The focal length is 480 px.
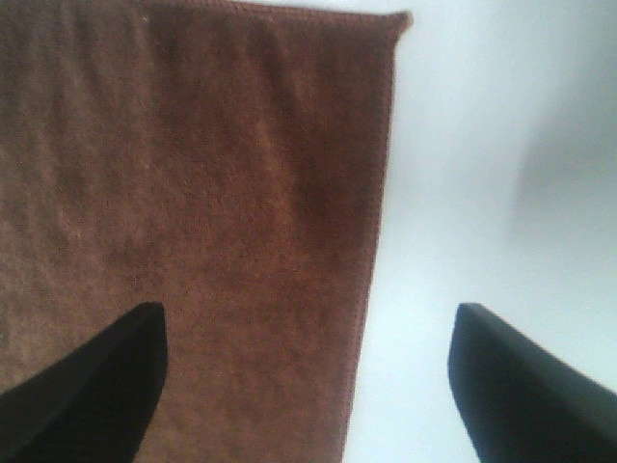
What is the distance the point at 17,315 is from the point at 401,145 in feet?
0.643

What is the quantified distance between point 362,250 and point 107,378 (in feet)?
0.356

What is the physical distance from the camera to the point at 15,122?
0.202m

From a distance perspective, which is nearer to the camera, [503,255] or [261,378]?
[503,255]

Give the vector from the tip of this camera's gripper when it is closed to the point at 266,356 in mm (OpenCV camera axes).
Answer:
(-18, 28, 83)

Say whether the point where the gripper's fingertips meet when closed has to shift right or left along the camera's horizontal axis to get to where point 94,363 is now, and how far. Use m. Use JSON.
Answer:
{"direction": "left", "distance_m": 0.039}

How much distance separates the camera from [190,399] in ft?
0.723

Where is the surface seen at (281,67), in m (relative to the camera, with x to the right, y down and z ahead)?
(-0.010, -0.051, 0.168)

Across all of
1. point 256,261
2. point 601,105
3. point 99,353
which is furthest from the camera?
point 256,261

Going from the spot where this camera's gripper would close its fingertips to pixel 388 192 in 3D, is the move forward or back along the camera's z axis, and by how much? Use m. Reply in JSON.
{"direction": "forward", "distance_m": 0.051}

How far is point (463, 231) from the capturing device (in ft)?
0.553

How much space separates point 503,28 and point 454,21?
0.048 ft

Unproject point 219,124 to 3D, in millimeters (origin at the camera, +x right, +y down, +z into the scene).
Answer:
(-33, -33, 179)

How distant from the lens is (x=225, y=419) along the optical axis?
21.9 centimetres

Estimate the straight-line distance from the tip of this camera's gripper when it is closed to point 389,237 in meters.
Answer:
0.067

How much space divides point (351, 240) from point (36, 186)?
13.8 centimetres

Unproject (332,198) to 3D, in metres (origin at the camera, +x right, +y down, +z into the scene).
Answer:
(0.009, -0.006, 0.176)

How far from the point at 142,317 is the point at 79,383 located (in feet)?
0.083

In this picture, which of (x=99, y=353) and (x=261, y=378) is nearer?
(x=99, y=353)

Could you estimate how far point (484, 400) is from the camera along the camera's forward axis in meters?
0.103

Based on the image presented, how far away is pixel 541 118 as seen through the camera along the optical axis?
152mm

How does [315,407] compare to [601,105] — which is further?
[315,407]

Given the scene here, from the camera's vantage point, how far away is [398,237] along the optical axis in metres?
0.175

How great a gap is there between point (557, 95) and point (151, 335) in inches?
5.29

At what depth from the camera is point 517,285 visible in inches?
6.62

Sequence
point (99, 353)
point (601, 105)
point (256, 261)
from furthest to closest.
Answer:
point (256, 261), point (601, 105), point (99, 353)

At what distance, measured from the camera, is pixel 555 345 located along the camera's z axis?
17.1 cm
